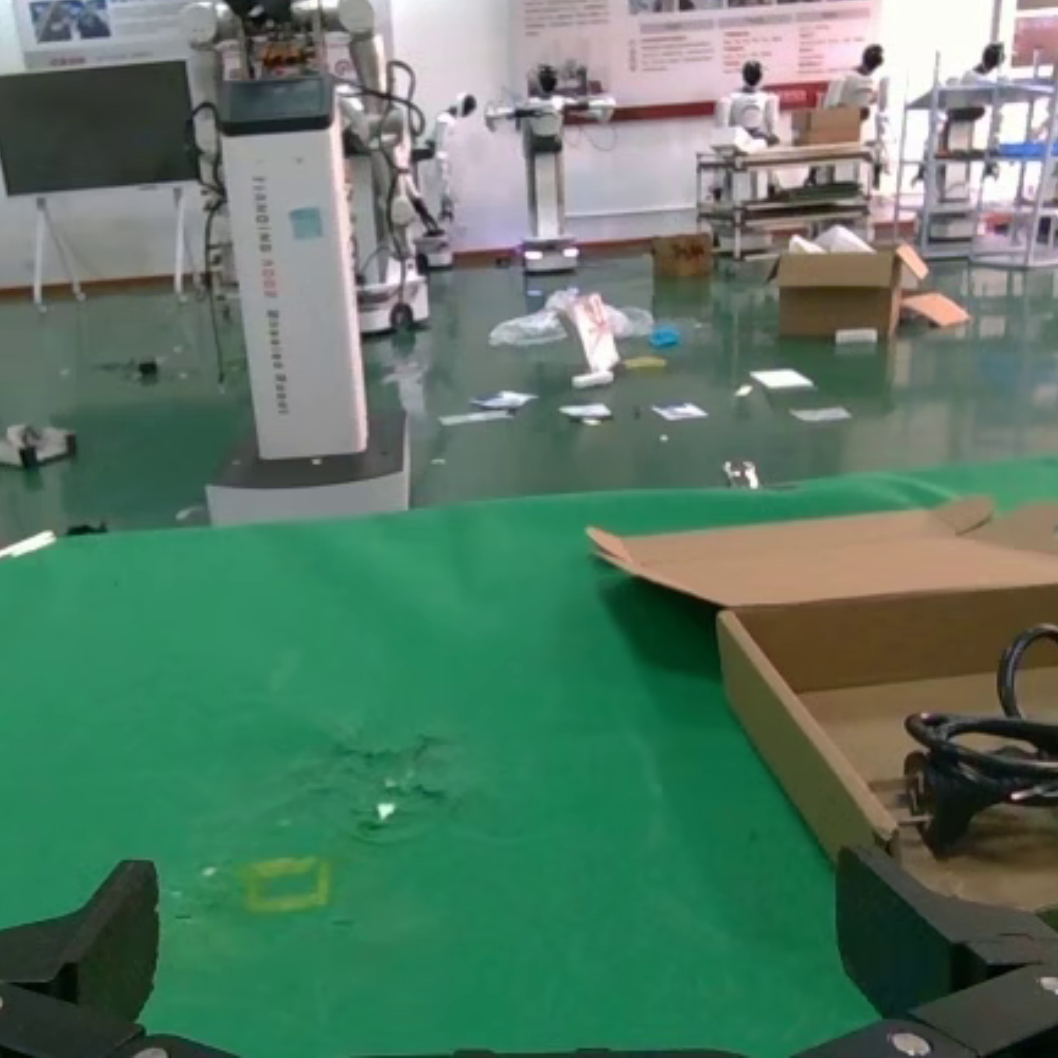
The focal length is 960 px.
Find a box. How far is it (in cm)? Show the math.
Position in the image: (814, 128)
Edges: (792, 127), (861, 127)
Span in pixels = 861 − 792 = 69 px
True span ≈ 43.5 cm
Depth = focal length × true span ÷ span in pixels = 960 × 43.5 ÷ 69 = 605.2 cm
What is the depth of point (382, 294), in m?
4.91
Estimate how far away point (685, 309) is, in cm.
502.2
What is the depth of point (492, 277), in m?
6.07
